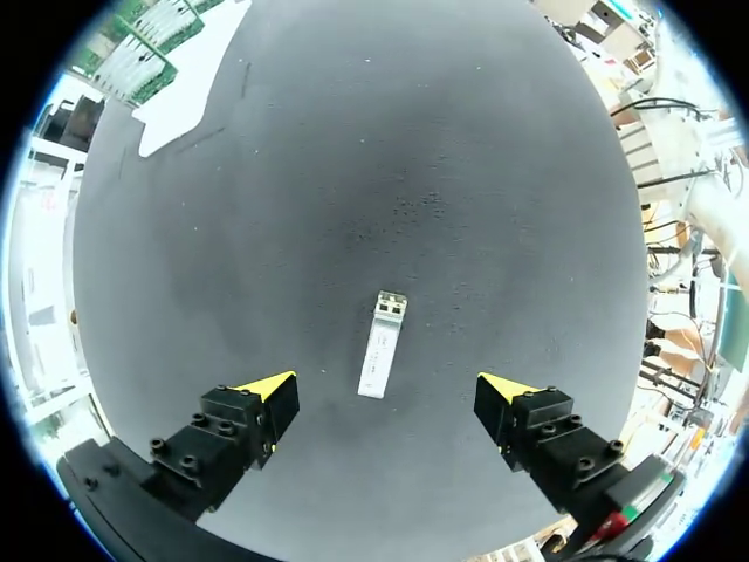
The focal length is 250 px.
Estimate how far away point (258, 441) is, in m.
0.064
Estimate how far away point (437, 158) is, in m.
0.116
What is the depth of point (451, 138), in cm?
11.6
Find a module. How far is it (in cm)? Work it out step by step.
Position in the image: (380, 347)
Endpoints: (367, 341), (396, 348)
Apparent size = √((396 - 367)² + (348 - 341)²) = 30 px
Real size ≈ 1.4 cm
Distance from the camera = focal length · real size / apparent size = 250 · 1.4 / 30 = 11.7 cm
